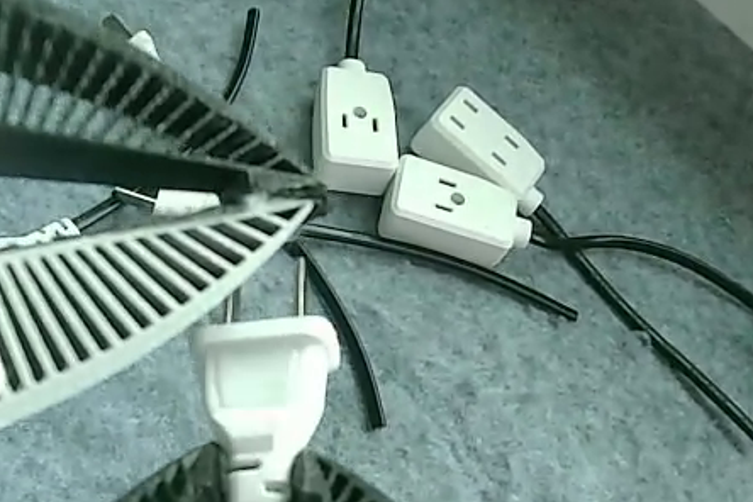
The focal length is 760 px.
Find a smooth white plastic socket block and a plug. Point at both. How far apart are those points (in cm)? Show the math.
Smooth white plastic socket block: at (356, 145), depth: about 28.3 cm
Plug: at (465, 136), depth: about 29.6 cm
Difference in the image plane: about 4.3 cm
Depth difference = 29.6 - 28.3 = 1.3 cm
Total distance = sqrt(difference in the image plane^2 + depth difference^2) = sqrt(4.3^2 + 1.3^2) = 4.5 cm
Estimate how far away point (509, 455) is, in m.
0.266
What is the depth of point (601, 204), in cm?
33.1
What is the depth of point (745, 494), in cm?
28.5
